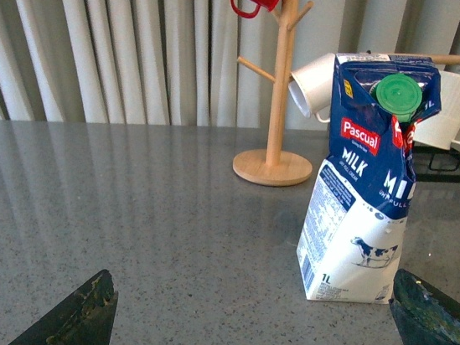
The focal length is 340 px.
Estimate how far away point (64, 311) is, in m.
0.077
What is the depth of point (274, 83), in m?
0.470
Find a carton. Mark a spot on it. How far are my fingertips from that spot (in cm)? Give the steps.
Where the fingertips would meet: at (247, 274), depth ~ 10.2 cm
Carton: at (360, 182), depth ~ 24.6 cm
Ahead = object depth - fingertip depth = 24.6 - 10.2 = 14.4 cm
Right of the fingertips ~ 9.6 cm
Down from the fingertips ~ -3.8 cm
Total distance = sqrt(ahead**2 + right**2 + down**2) = sqrt(14.4**2 + 9.6**2 + (-3.8)**2) = 17.7 cm
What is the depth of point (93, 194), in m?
0.456
